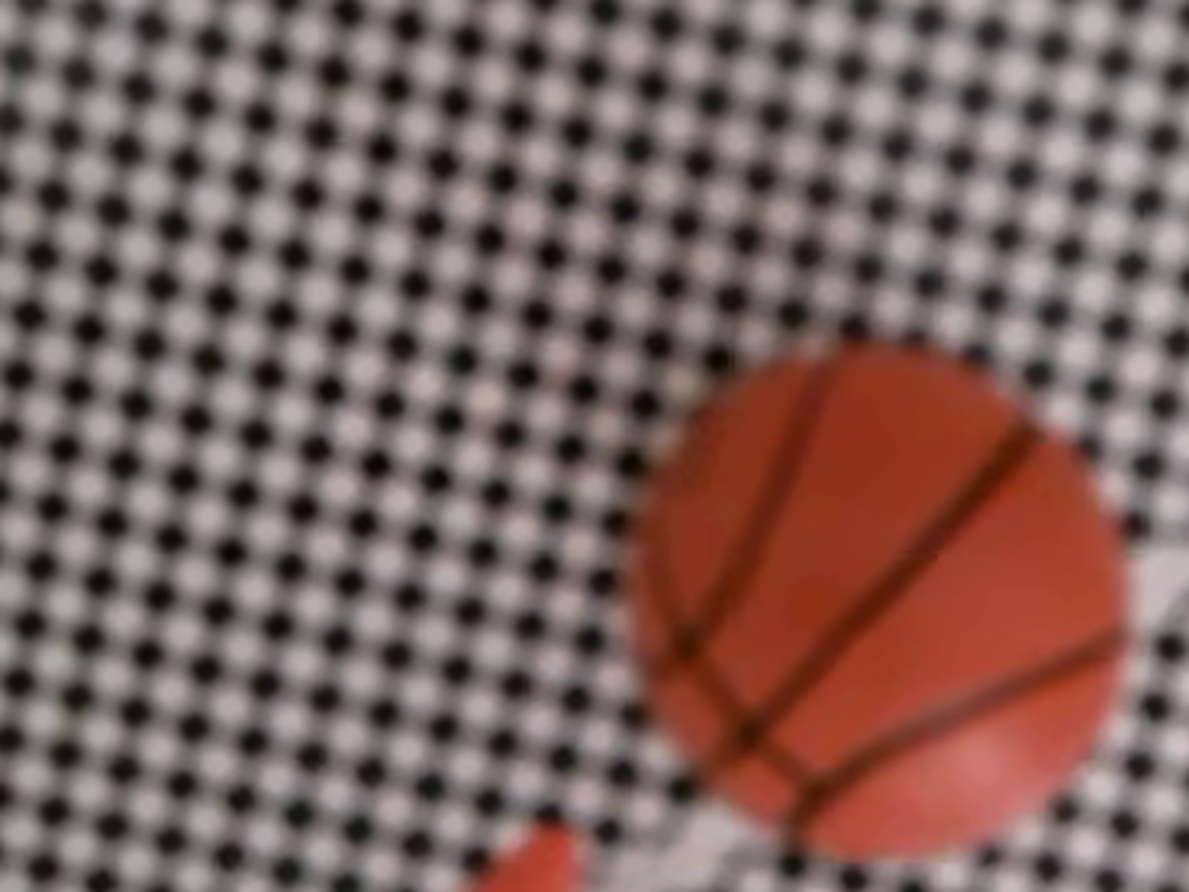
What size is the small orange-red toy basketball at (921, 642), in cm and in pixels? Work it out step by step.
Actual span ≈ 5.8 cm
Edge pixels: (678, 447), (1075, 765)
Span in the image = √((1075 - 678)² + (765 - 447)²) = 509 px
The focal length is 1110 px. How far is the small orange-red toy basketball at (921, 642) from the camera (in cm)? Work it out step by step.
Distance from the camera = focal length × actual span / span in the image = 1110 × 5.8 / 509 = 12.6 cm
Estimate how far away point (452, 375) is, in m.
0.183
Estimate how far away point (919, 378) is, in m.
0.133
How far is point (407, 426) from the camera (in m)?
0.183
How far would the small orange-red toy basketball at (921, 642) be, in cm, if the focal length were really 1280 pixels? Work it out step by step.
Distance from the camera = focal length × actual span / span in the image = 1280 × 5.8 / 509 = 14.6 cm
